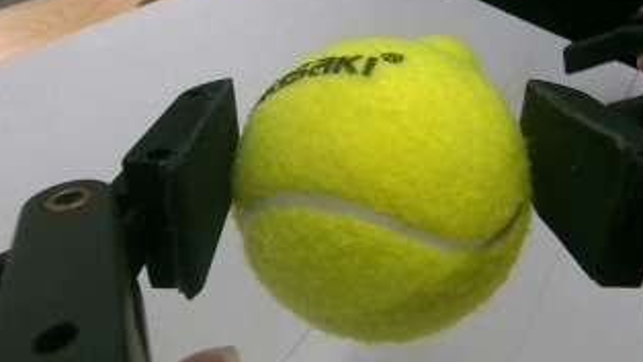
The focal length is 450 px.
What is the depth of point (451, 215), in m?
0.08
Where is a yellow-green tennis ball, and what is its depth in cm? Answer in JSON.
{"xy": [381, 183], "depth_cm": 7.6}
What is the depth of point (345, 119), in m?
0.08
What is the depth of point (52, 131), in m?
0.28
